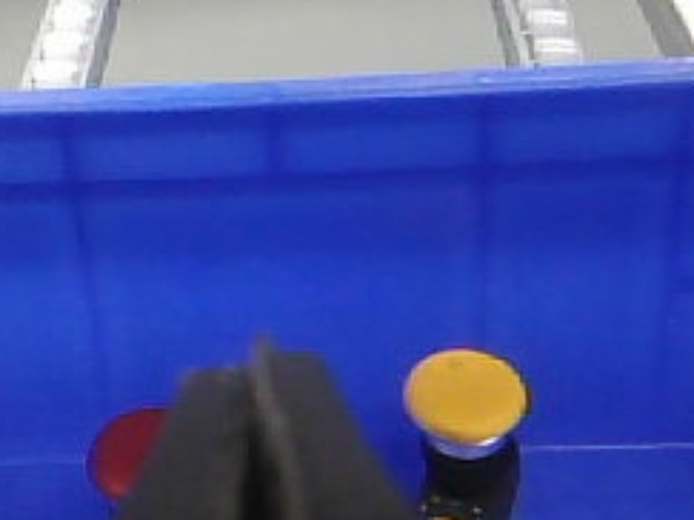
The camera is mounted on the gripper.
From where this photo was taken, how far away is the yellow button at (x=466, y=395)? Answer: 44.2 cm
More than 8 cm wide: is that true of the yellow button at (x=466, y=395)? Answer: no
